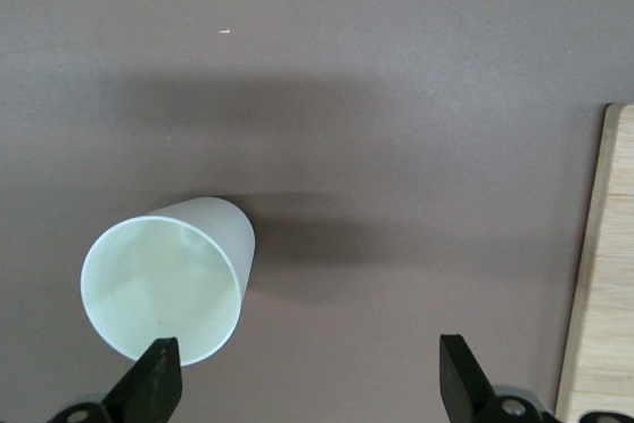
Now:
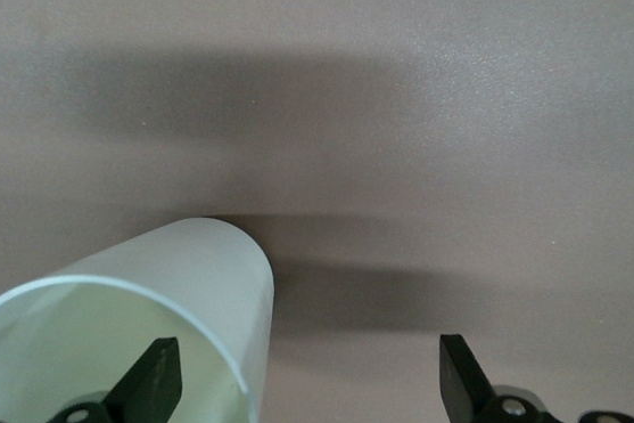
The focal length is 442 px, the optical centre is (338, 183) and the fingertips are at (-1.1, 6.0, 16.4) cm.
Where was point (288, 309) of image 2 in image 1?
[265, 255]
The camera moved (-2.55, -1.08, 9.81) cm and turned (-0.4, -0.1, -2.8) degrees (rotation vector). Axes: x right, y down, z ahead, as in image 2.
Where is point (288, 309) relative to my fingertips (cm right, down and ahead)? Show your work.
Same point in image 1: (265, 255)
Lens distortion: small
Without the rotation = (265, 255) rotated by (0.4, 0.1, 2.8) degrees = (263, 248)
Parallax in y = 248 - 309 = -61 px
Pixels from centre = 248 - 183 = 65 px
Depth = (focal length × move down - pixels from centre × move ahead) / parallax = (442 × (-1.08) - 65 × 9.81) / (-61) = (-477.36 - 637.65) / (-61) = -1115.01 / (-61) = 18.3 cm
Right of the camera = (x - centre x) × depth / focal length = (288 - 338) × 18.3 / 442 = -2.1 cm
Down from the camera = (y - centre y) × depth / focal length = (309 - 183) × 18.3 / 442 = 5.2 cm
Offset = (right, down, depth) - fingertips = (-2.1, 5.2, 18.3) - (-1.1, 6.0, 16.4) = (-1.0, -0.8, 1.9) cm
If I closed now, would that point be between the fingertips? no
